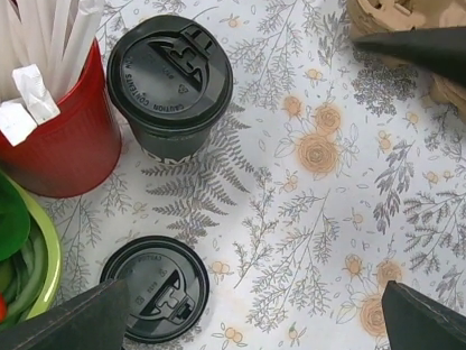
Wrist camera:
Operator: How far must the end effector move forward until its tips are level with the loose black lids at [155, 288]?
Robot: about 13.1 cm
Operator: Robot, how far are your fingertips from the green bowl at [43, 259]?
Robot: about 22.7 cm
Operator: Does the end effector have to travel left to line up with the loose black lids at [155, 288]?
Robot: yes
